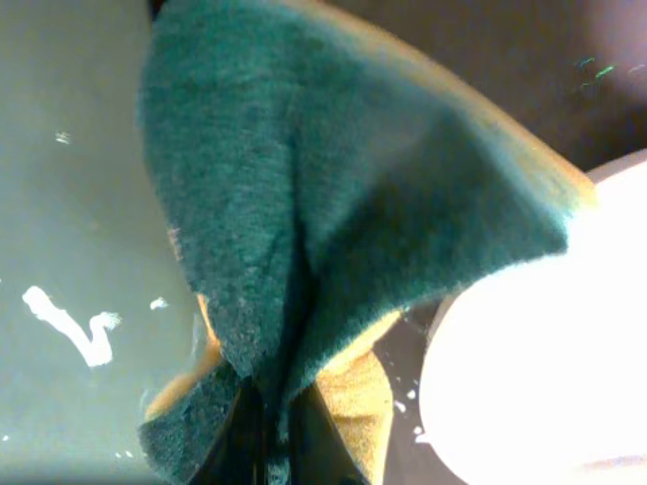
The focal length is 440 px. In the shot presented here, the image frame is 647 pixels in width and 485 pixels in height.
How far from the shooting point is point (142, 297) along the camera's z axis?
167 millimetres

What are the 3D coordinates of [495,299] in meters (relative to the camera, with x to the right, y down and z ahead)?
(0.064, 0.022, 0.171)

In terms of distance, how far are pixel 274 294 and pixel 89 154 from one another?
3.57 inches

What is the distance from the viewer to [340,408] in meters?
0.104

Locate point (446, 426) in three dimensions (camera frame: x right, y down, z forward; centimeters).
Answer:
(5.4, 8.2, 19.9)

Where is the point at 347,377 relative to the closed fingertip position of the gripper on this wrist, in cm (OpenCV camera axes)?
(1.5, -0.2, 0.9)

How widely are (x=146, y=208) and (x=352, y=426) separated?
99 millimetres

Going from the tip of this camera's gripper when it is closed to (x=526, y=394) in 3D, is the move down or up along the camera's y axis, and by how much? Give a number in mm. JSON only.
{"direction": "down", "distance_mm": 32}

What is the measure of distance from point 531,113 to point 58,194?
0.521 ft

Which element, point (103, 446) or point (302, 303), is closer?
point (302, 303)

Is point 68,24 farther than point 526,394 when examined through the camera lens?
No

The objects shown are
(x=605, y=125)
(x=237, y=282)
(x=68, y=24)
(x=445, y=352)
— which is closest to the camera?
(x=237, y=282)

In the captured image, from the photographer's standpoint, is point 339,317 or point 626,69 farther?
point 626,69

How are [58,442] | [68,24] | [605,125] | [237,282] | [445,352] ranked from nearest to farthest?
[237,282] → [68,24] → [605,125] → [445,352] → [58,442]

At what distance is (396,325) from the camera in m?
0.180

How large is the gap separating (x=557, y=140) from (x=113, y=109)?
14.2 cm

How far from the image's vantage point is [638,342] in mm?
188

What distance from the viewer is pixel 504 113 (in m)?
0.140

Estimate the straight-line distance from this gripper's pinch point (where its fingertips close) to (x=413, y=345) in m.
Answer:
0.103

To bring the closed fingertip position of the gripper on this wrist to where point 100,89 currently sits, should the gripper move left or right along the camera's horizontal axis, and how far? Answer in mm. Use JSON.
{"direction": "left", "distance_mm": 59}

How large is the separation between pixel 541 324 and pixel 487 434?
64 millimetres

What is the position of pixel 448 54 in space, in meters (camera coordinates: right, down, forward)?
(0.036, -0.056, 0.132)

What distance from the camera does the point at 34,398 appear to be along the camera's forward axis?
191 mm

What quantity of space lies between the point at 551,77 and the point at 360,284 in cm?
9.4

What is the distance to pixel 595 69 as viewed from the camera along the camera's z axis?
0.450ft

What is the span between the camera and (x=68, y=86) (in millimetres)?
127

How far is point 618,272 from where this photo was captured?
17.0 centimetres
